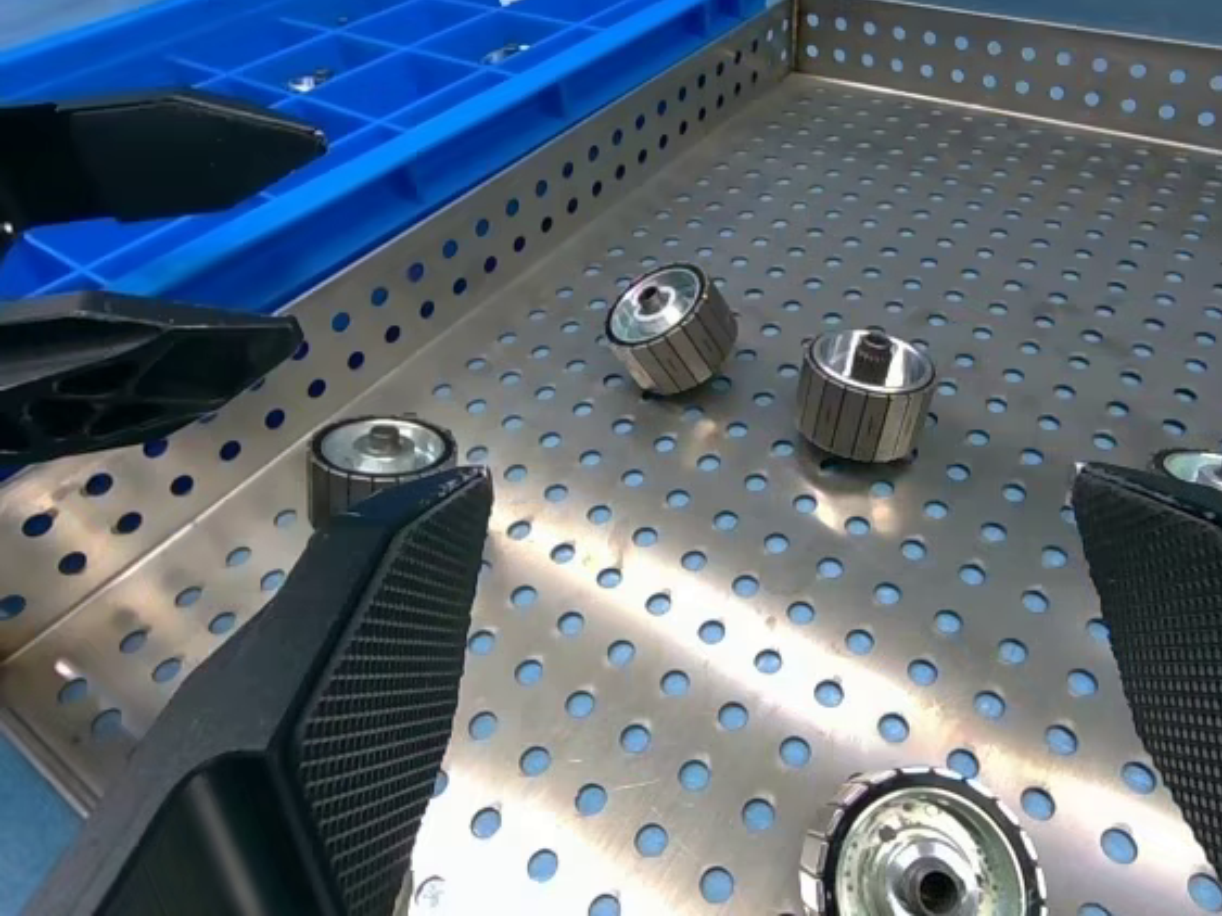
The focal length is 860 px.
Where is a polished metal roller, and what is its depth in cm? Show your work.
Location: (363, 454)
Edges: (310, 482), (434, 425)
Size in the image = sqrt((434 - 310)**2 + (482 - 425)**2) = 136 px
Physical size ~ 3.7 cm
Distance = focal length * physical size / size in the image = 860 * 3.7 / 136 = 23.4 cm
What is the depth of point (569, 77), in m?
0.35
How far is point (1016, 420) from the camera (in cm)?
26.1
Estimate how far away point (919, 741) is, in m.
0.19
